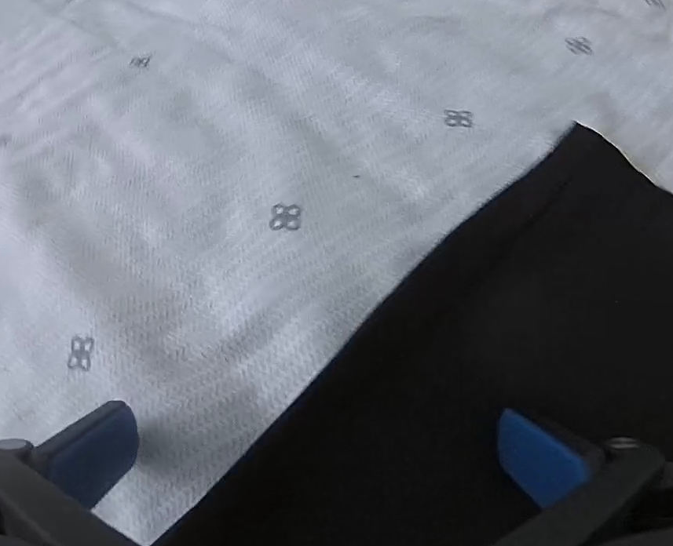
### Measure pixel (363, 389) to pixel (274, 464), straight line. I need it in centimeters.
Close to 2.5 cm.

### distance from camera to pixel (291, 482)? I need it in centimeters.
Close to 11.7 cm.

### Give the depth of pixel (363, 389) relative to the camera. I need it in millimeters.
Roughly 126 mm.

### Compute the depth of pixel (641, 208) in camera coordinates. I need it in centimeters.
Around 14.5 cm.

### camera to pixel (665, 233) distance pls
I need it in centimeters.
It's about 14.0 cm away.

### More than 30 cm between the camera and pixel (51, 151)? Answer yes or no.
no

